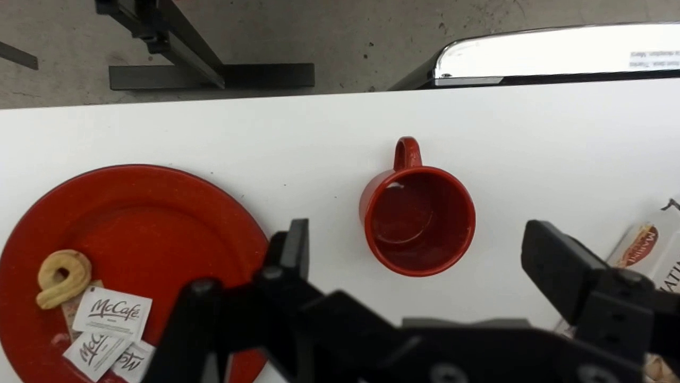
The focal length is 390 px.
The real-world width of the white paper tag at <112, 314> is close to 4 cm.
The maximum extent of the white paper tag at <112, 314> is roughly 6 cm.
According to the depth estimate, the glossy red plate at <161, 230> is 38 cm from the camera.
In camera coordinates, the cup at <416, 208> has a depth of 39 cm.
